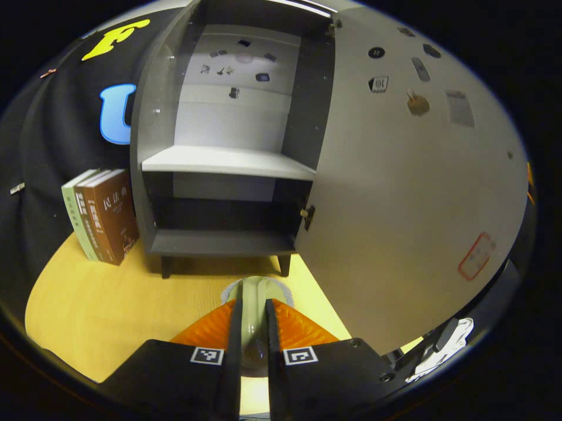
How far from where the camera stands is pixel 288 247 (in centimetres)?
43.2

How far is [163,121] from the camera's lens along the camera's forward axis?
32.3 cm

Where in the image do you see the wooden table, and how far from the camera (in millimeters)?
(113, 304), 245 millimeters

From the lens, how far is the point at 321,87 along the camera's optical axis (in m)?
0.357

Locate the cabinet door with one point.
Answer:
(406,175)

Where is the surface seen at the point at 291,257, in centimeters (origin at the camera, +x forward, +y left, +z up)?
(58.3, -3.8, -17.1)

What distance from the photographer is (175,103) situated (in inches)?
15.32

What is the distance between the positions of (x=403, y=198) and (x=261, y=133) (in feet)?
1.636

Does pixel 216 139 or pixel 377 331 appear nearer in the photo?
pixel 377 331

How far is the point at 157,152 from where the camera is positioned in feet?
1.086

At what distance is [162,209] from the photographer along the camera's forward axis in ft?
1.341

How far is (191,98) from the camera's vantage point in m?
0.425

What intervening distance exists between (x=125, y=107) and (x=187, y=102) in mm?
329

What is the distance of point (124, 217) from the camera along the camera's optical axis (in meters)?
0.391

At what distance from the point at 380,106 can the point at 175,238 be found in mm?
480

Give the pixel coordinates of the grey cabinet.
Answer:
(225, 158)

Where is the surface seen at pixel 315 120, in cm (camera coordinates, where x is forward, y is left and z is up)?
(39.7, -9.0, 24.4)

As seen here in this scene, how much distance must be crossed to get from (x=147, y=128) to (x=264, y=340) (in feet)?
1.248

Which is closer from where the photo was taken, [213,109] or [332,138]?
[332,138]

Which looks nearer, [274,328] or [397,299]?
[274,328]
